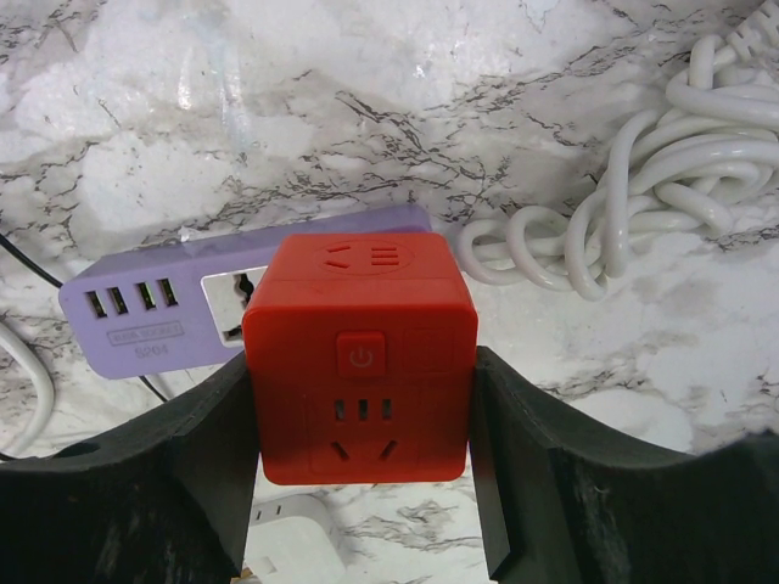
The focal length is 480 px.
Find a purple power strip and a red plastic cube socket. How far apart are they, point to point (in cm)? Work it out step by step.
Purple power strip: pixel (128, 340), depth ≈ 20.5 cm
Red plastic cube socket: pixel (360, 321), depth ≈ 11.6 cm
Difference in the image plane ≈ 10.8 cm
Depth difference = 20.5 − 11.6 = 8.9 cm
Straight-line distance = √(difference in the image plane² + depth difference²) = √(10.8² + 8.9²) = 14.0 cm
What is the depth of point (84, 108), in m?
0.196
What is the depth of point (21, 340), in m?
0.237
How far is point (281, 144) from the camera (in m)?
0.204
